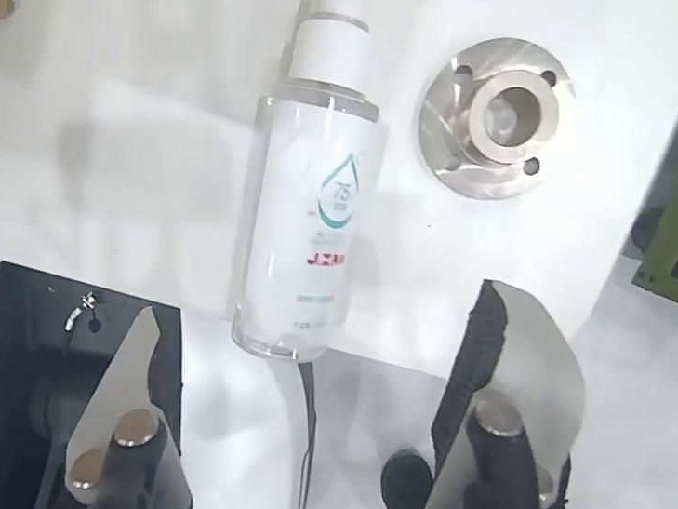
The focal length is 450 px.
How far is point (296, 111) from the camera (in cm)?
14.1
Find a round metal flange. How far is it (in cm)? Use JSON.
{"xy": [497, 113], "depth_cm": 15.2}
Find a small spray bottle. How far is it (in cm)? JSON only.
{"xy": [323, 140], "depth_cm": 14.2}
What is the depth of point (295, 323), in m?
0.161
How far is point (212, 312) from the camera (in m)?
0.202
